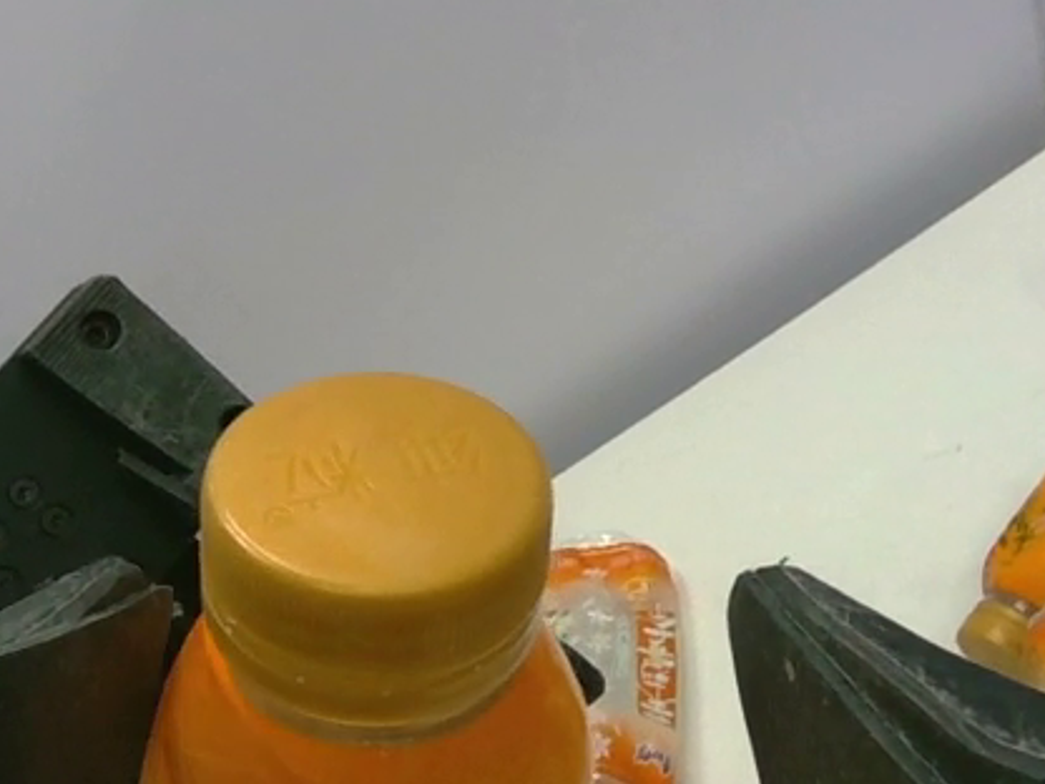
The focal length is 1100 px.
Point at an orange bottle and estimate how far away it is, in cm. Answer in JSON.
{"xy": [368, 772], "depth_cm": 11.4}
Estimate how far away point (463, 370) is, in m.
0.754
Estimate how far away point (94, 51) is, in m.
0.590
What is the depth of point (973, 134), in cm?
82.3
